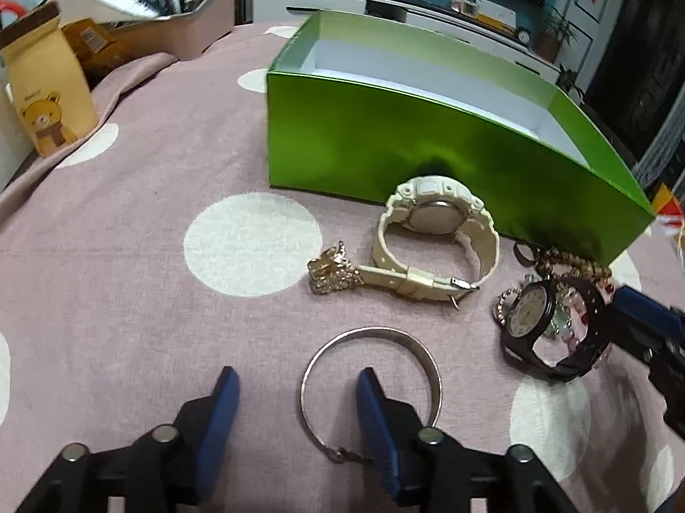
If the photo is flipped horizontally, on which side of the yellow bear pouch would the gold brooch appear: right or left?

left

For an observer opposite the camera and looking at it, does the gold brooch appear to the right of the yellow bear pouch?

no

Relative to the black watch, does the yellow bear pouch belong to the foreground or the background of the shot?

the background

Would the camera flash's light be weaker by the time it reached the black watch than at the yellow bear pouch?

no

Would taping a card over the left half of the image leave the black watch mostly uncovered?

yes

